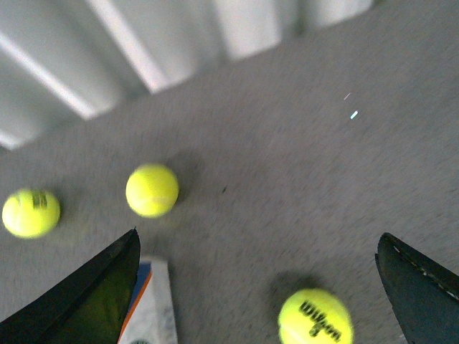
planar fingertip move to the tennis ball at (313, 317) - 7 cm right; 16 cm down
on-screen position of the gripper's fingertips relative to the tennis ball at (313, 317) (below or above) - above
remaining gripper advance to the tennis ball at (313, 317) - 8 cm
